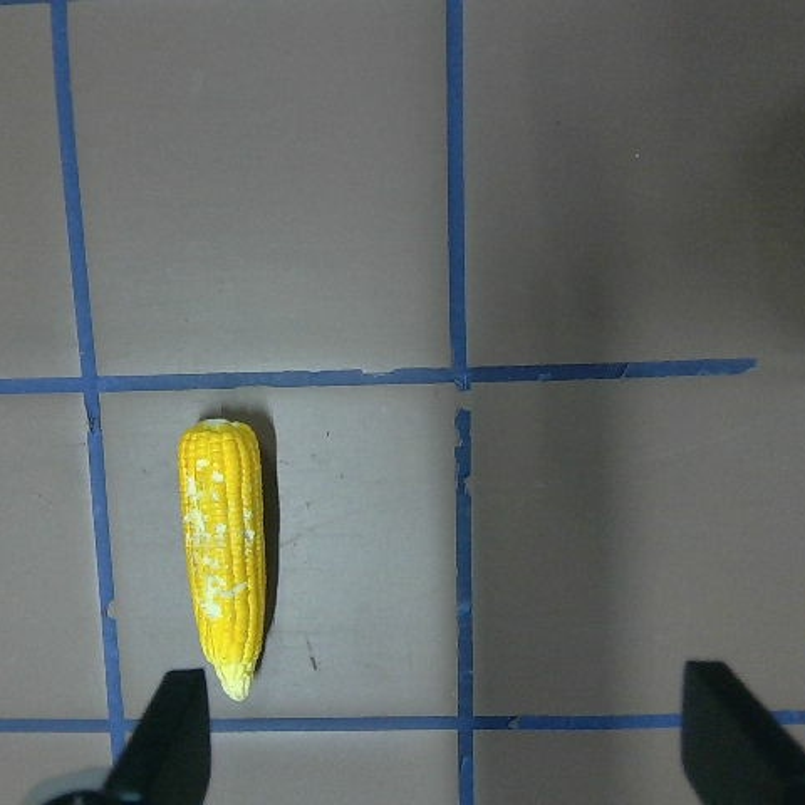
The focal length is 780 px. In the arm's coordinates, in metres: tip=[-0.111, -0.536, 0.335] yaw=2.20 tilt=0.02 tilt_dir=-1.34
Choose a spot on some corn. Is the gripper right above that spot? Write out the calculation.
Corn: at (225, 560)
Spot straight below the gripper: (413, 440)
Error right in the picture ≈ -0.114 m
Error up in the picture ≈ -0.064 m
Picture right, in the arm's axes = (cos(yaw), sin(yaw)) = (cos(2.20), sin(2.20)) = (-0.589, 0.808)
Picture up, in the arm's axes = (-sin(yaw), cos(yaw)) = (-0.808, -0.589)
Move = error right · picture right + error up · picture up = -0.114 · (-0.589, 0.808) + (-0.064) · (-0.808, -0.589) = (0.119, -0.054) m
Target = tip + move = (-0.111, -0.536) + (0.119, -0.054) = (0.008, -0.590) m
Distance to move = √(0.119² + (-0.054)²) = 0.131 m
Lined up (within 0.02 m)? 0.131 ≥ 0.02, so no
